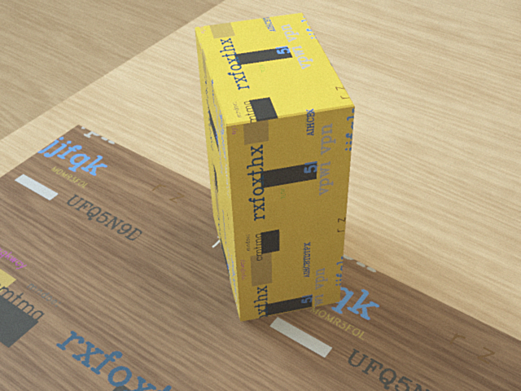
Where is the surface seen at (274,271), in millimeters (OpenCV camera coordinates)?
(8, 43, 401)

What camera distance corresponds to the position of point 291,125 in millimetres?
334

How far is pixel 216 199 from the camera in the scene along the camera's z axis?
44.0 cm

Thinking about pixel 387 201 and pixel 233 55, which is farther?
pixel 387 201

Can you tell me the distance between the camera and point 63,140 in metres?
0.561

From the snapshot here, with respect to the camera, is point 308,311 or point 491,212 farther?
point 491,212

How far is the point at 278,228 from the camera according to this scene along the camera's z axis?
37.8 centimetres

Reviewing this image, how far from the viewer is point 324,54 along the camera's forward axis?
36.7cm

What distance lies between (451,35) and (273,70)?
36.4 centimetres

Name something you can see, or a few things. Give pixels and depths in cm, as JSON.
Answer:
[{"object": "box", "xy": [276, 161], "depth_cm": 34.7}]

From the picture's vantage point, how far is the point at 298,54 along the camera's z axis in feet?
1.207

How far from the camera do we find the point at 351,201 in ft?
1.647

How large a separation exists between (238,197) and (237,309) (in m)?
0.101

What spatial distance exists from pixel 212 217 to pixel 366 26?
0.294 metres

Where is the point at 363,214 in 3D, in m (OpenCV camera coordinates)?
(0.072, 0.013, 0.492)

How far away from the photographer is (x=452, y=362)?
0.400 metres

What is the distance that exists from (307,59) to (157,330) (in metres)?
0.183

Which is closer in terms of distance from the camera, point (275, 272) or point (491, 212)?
point (275, 272)
